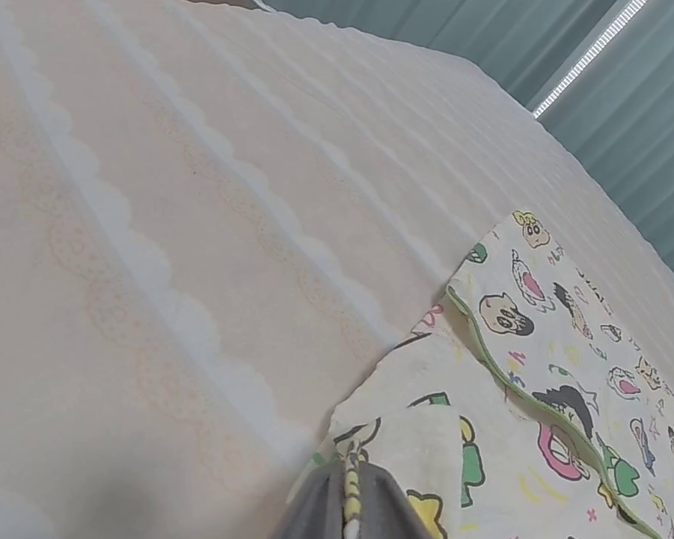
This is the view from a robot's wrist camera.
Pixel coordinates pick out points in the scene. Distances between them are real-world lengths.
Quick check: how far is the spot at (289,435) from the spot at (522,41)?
distance from the spot at (289,435) to the spot at (522,41) is roughly 1613 mm
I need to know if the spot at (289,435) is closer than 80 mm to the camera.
nope
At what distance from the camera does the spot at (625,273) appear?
The distance from the camera to the spot at (625,273) is 531 mm.
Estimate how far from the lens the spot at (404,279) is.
From the viewpoint of this photo, the spot at (404,279) is 210 mm away.
